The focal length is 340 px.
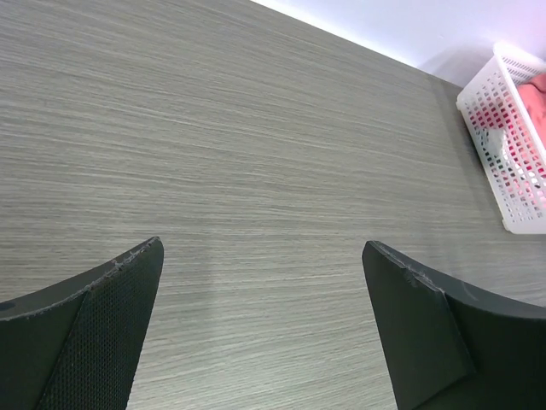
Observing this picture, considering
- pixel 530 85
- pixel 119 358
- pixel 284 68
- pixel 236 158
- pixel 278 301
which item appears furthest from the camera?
pixel 530 85

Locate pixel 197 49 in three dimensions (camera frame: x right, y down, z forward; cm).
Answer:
(-8.6, -17.7, 37.4)

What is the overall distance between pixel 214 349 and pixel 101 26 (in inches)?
12.66

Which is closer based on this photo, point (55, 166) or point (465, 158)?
point (55, 166)

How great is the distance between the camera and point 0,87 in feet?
0.860

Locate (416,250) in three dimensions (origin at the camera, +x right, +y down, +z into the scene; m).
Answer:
(0.187, 0.057, 0.437)

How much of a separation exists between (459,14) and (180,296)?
590 mm

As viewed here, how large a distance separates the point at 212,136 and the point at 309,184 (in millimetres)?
121

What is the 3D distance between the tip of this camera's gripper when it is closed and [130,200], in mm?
178

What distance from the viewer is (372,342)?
1.155 ft

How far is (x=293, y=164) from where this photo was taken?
383 millimetres

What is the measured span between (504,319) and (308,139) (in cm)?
36.1

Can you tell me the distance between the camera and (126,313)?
0.111m

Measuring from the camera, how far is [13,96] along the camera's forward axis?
0.265 meters

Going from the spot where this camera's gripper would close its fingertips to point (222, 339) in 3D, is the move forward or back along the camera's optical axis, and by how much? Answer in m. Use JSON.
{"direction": "forward", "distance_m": 0.129}

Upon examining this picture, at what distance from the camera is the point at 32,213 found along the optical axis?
243 mm

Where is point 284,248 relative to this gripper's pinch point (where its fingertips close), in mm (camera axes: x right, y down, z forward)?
(14, 24, 189)

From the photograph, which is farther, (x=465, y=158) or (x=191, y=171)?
(x=465, y=158)

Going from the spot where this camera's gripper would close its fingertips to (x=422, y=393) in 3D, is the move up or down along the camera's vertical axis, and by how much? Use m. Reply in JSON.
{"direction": "down", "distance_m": 0.036}

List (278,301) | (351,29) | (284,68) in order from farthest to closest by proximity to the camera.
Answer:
(351,29), (284,68), (278,301)

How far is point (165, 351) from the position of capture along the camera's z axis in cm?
25.5

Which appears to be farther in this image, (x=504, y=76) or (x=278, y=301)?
(x=504, y=76)

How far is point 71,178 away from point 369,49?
1.618 ft

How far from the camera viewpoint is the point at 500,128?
22.01 inches

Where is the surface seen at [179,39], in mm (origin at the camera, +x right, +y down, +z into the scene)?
(-104, -184, 365)

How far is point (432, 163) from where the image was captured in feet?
1.732

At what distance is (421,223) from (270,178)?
0.237m
